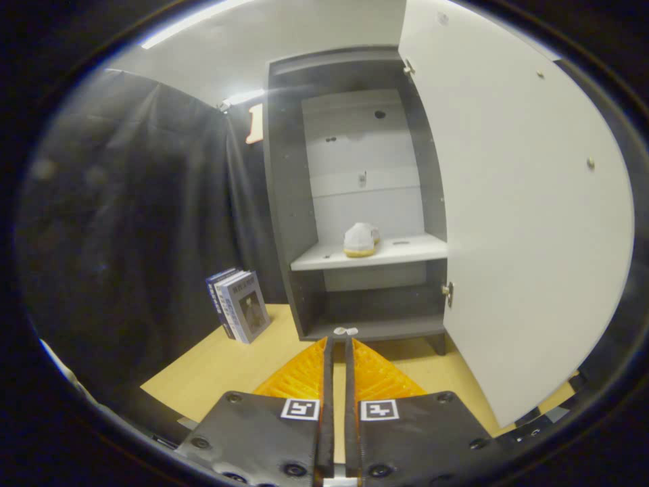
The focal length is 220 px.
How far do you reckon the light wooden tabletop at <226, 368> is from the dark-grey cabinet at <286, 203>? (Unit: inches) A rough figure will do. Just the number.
21

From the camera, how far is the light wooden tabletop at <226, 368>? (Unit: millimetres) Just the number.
489

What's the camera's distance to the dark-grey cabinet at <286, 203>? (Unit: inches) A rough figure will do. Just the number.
18

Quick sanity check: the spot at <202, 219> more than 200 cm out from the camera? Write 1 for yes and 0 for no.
0

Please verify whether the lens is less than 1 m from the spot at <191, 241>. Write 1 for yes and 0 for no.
1

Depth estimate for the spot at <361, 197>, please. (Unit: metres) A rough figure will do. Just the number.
0.67

